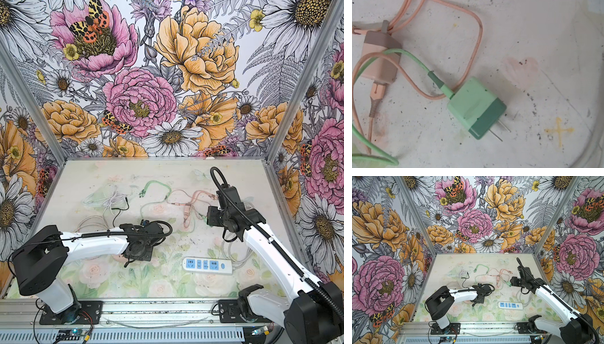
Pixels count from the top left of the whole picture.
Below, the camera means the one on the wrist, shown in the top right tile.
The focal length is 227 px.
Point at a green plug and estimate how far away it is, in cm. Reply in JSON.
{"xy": [477, 107], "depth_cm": 21.3}
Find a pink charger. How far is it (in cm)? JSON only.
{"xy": [380, 62], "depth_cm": 22.8}
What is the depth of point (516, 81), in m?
0.23
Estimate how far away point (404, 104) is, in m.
0.26
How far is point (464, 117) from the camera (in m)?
0.21
